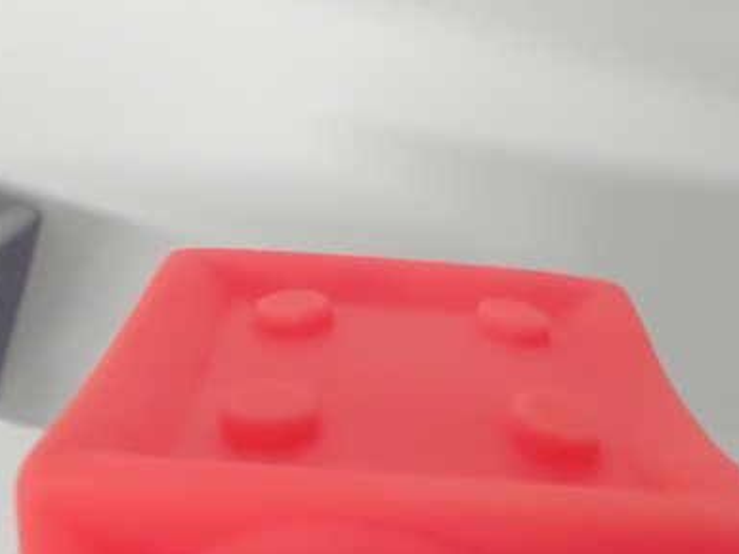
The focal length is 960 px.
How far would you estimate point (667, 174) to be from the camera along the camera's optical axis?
208 millimetres

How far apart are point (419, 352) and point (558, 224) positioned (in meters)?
0.124

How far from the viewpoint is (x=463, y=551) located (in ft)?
0.242

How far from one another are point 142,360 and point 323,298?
2.1cm

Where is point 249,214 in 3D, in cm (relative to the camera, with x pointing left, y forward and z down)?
(2.7, 21.4, -1.4)

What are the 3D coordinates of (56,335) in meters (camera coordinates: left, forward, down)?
(0.071, 0.224, 0.013)

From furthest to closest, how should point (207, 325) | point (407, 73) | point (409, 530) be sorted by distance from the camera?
point (407, 73) → point (207, 325) → point (409, 530)

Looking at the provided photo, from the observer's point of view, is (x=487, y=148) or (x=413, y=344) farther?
(x=487, y=148)

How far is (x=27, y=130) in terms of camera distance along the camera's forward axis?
0.210 metres

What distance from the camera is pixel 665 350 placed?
0.723ft

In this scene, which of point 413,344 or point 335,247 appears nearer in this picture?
point 413,344

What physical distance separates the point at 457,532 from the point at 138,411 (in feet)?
0.092

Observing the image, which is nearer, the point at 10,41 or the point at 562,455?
the point at 562,455

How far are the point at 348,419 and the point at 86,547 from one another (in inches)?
0.89

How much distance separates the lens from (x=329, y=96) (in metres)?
0.206

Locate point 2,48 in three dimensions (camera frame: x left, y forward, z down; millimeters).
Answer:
(76, 205, -48)

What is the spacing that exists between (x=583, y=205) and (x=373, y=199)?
0.152ft

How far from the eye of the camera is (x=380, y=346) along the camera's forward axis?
9.6cm

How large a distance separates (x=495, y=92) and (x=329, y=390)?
0.430ft

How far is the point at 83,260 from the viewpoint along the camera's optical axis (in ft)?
0.715

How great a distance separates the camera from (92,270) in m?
0.219

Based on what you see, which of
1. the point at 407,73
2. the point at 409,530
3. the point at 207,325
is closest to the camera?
the point at 409,530

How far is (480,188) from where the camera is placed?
21.1cm
